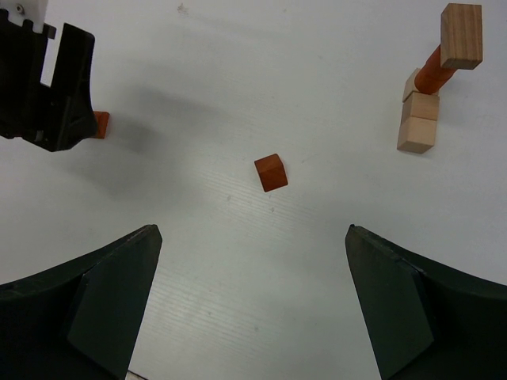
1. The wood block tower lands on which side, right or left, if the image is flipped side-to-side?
left
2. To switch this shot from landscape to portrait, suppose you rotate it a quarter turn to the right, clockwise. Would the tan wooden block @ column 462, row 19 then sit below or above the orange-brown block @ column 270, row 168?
below
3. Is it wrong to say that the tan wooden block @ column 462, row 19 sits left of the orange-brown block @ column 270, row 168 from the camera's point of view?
yes
